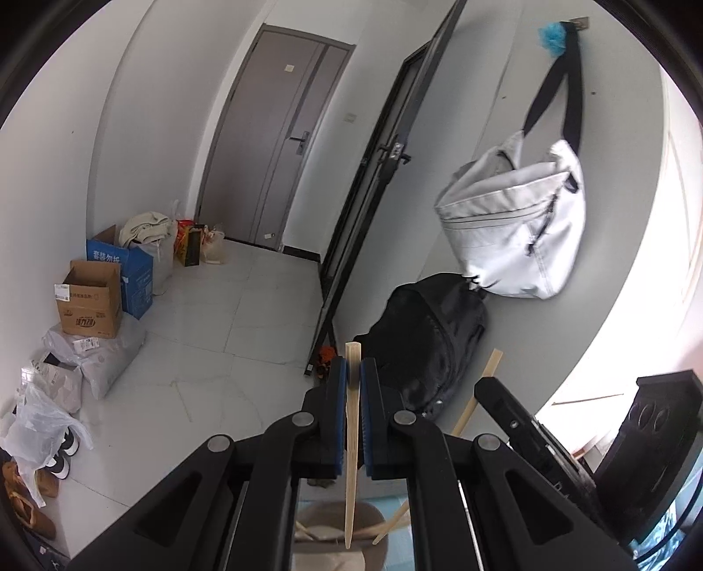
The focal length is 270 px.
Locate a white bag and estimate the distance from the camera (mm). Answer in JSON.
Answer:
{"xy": [519, 220], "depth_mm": 265}

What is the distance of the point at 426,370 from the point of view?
437 mm

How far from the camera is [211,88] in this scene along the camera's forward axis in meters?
1.373

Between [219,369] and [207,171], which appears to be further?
[207,171]

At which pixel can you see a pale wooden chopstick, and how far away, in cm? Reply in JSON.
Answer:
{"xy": [351, 444], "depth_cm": 11.4}

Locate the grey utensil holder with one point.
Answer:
(338,538)

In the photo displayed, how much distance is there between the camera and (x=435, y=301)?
48.0 centimetres

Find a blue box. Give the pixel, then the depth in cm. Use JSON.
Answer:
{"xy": [127, 272], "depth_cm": 82.4}

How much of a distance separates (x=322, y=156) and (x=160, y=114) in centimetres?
137.9

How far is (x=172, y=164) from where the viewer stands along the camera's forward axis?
1.371 meters

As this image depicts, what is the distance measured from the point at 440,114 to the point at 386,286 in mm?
712

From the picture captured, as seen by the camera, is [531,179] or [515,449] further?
[531,179]

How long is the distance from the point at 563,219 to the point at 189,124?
2.093m

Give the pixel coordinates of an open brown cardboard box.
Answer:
[87, 299]

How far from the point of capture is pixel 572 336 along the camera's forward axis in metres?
0.302

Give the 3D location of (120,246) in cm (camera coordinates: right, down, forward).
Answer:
(-107.5, -25.0, 90.4)

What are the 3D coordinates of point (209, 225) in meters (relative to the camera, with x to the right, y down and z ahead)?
(-1.284, -0.675, 2.163)

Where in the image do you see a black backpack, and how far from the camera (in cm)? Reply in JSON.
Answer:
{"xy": [426, 347], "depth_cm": 44.8}

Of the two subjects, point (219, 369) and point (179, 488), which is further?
point (219, 369)

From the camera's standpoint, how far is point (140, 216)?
1004mm

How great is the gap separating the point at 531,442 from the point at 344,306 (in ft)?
4.315

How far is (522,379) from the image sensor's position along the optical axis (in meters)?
0.374

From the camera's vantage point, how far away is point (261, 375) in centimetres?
108.9
